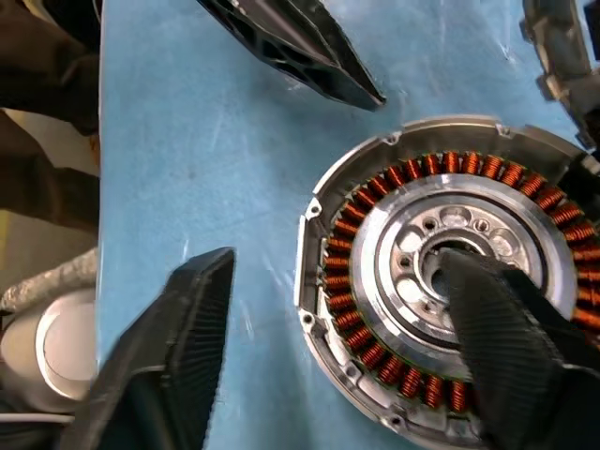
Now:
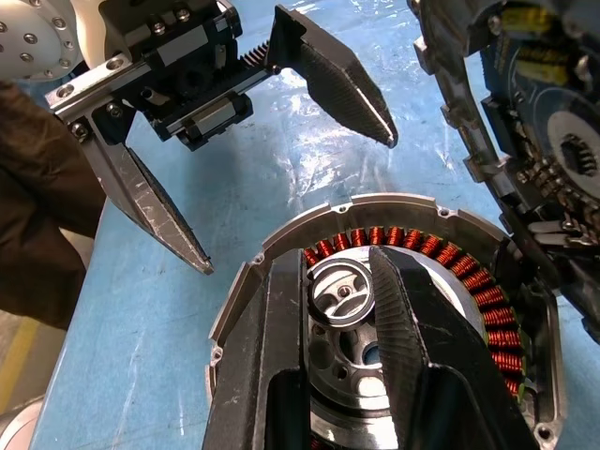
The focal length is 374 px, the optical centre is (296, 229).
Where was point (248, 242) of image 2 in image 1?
[288, 143]
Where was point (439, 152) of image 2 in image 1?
[499, 42]
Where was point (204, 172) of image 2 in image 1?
[221, 56]
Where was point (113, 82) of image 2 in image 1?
out of view
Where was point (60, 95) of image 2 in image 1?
out of view
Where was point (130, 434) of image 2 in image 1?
hidden
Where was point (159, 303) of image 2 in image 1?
[198, 210]
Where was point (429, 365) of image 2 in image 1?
on the gripper
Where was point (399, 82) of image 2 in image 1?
out of view
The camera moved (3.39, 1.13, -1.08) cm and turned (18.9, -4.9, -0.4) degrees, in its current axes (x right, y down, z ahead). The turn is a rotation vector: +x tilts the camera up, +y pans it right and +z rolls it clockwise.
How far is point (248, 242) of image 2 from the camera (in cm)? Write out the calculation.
Same point in image 1: (288, 143)
Lens distortion: small
With the camera's turn undone = (288, 143) rotated by (-18.9, 4.9, 0.4) degrees = (320, 268)
Shift in x = 320 - 248 = 72 px
Pixels from centre = 320 - 296 = 24 px
Depth = (focal length * move right - pixels from centre * move ahead) / shift = (374 * 3.39 - 24 * (-1.08)) / 72 = (1267.86 - (-25.92)) / 72 = 1293.78 / 72 = 18.0 cm
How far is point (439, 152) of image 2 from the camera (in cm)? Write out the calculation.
Same point in image 1: (499, 42)
Lens distortion: small
With the camera's turn undone = (499, 42) rotated by (-18.9, 4.9, 0.4) degrees = (520, 175)
Shift in x = 520 - 439 = 81 px
Pixels from centre = 520 - 296 = 224 px
Depth = (focal length * move right - pixels from centre * move ahead) / shift = (374 * 3.39 - 224 * (-1.08)) / 81 = (1267.86 - (-241.92)) / 81 = 1509.78 / 81 = 18.6 cm
